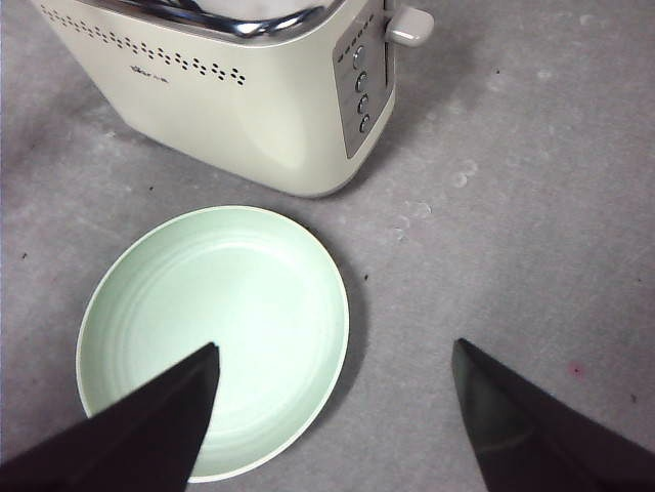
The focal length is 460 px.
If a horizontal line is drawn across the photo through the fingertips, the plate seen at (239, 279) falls above it.
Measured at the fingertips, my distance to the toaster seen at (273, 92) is 20 cm.
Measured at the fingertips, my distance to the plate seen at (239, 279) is 26 cm.
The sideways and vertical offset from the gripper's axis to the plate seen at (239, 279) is 8 cm left and 9 cm down.
